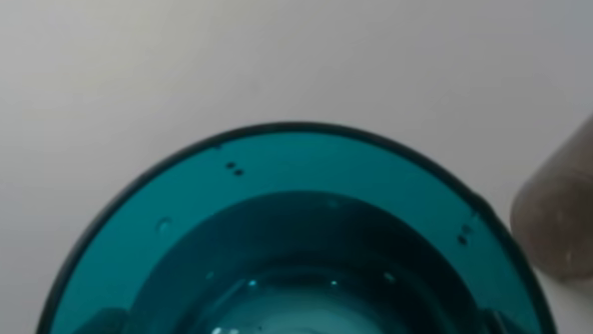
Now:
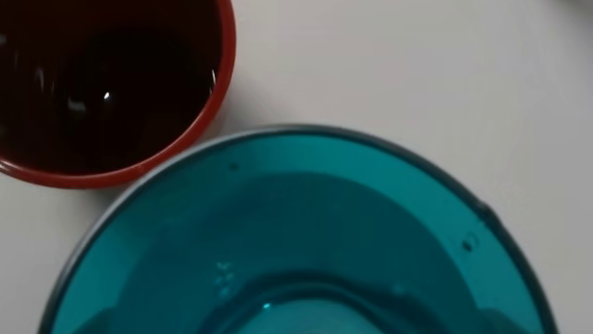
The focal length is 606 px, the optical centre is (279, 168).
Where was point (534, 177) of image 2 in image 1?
out of view
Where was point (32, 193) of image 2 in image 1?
out of view
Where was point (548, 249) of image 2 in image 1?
out of view
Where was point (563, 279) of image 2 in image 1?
out of view
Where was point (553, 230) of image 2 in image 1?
out of view
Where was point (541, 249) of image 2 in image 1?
out of view
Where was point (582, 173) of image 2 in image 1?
out of view
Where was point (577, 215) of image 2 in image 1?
out of view
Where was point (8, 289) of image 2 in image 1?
out of view
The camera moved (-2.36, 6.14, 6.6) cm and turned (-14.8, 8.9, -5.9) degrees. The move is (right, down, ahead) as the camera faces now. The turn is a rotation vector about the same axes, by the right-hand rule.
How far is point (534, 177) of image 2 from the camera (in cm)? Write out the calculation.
In image 1: out of view, so can't triangulate
Depth by eye ≈ 26.9 cm
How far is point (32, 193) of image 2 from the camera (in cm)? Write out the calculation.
In image 1: out of view, so can't triangulate
Depth by eye ≈ 24.3 cm
